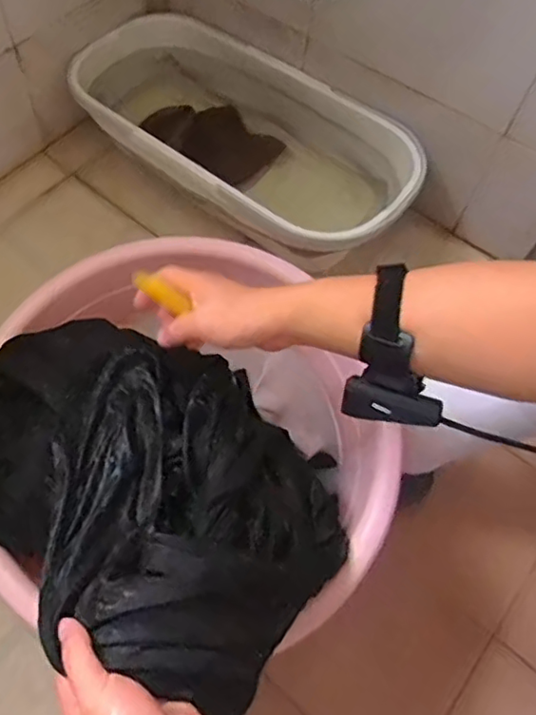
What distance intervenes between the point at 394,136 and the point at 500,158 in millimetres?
141

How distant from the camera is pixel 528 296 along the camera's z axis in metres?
0.38

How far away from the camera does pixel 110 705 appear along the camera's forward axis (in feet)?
1.21

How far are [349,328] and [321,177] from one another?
538mm

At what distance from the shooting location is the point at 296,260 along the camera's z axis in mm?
855

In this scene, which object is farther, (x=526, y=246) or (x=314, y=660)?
(x=526, y=246)

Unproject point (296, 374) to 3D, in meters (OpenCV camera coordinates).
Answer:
(0.028, 0.014, 0.709)

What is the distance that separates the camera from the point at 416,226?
930 mm

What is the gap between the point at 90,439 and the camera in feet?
1.61

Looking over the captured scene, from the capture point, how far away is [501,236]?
2.924 ft

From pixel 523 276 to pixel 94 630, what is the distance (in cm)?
35.2

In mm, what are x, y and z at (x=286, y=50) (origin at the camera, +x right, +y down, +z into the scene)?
(26, -454, 856)

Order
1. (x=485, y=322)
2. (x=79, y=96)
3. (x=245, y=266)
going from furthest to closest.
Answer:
(x=79, y=96)
(x=245, y=266)
(x=485, y=322)

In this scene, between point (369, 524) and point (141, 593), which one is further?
point (369, 524)

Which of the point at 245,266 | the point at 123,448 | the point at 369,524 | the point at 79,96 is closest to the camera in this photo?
the point at 123,448

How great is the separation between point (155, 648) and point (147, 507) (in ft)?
0.33

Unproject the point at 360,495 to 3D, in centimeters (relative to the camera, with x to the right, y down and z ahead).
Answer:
(8.3, 12.5, 60.8)

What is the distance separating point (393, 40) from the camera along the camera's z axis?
0.76 m

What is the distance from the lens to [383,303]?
0.44 m

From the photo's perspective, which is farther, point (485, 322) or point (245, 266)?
point (245, 266)

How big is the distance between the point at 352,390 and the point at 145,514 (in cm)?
18.5

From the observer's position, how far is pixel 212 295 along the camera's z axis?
0.49 m

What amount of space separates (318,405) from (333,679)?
0.999 feet
